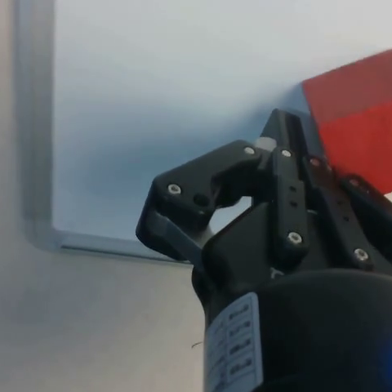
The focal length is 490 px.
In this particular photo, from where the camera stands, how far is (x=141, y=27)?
25.6cm

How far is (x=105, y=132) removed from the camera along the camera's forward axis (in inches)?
11.37

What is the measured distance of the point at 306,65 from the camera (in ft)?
0.864

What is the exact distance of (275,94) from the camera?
273mm

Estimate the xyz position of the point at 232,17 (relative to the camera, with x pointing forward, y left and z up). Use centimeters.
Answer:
(25.0, -1.8, 8.9)

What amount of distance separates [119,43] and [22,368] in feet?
0.934

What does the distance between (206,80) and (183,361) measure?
0.241 metres

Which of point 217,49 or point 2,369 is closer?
point 217,49

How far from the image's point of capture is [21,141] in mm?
296

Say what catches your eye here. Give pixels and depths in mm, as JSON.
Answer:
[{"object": "cube", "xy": [375, 114], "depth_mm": 205}]

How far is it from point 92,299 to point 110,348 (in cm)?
5.5

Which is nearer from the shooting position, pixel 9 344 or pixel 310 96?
pixel 310 96

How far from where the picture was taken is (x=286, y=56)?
26.1 cm

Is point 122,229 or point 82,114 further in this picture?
point 122,229

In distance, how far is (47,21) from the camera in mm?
256

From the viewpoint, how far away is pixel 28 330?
0.388m

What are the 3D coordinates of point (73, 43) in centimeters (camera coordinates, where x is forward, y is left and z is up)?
(26.1, 6.2, 7.8)

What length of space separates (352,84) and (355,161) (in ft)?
0.140
